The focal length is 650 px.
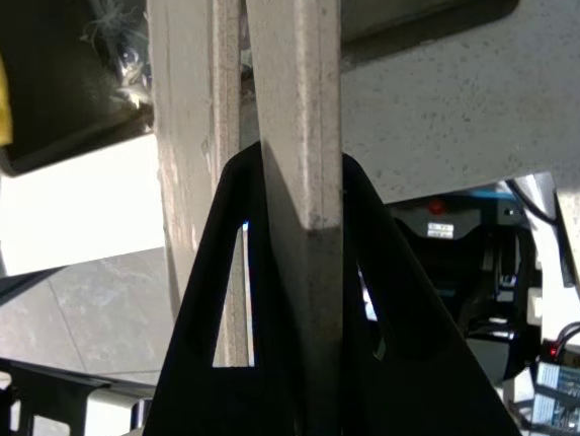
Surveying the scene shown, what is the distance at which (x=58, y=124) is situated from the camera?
70.2cm

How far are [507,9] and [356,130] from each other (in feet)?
0.422

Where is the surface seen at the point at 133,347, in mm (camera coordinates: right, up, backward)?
(-495, -404, -2024)

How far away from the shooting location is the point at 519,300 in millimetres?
1209

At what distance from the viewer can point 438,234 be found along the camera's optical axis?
1.198 metres

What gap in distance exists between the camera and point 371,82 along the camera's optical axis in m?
0.465

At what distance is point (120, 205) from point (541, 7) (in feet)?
1.216

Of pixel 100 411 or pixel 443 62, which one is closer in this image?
pixel 443 62

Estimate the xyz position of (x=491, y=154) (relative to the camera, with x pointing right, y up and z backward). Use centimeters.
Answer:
(13.5, 4.4, -44.9)

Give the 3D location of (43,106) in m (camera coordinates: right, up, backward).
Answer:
(-0.272, 0.123, -0.687)

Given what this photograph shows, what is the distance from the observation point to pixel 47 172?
2.000ft

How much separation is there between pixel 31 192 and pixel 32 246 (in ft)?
0.204

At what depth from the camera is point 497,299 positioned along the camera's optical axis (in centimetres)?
123.3

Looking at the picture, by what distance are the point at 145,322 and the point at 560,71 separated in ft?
5.685

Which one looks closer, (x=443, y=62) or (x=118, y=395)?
(x=443, y=62)

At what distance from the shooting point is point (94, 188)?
586 mm

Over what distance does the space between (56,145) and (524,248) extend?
2.690ft

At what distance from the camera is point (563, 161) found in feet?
1.418

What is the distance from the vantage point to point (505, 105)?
43.5 cm

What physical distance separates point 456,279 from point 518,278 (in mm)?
107
